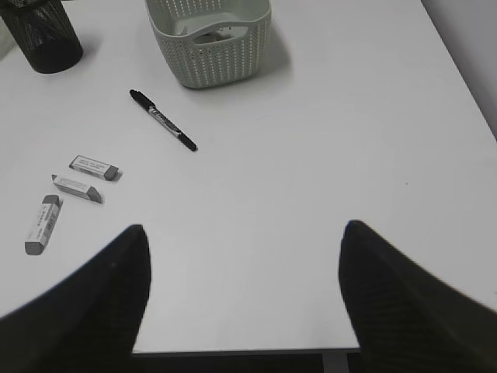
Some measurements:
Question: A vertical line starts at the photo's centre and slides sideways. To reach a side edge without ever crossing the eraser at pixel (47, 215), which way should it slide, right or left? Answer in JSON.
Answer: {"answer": "right"}

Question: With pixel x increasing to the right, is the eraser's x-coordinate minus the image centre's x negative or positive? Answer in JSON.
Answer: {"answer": "negative"}

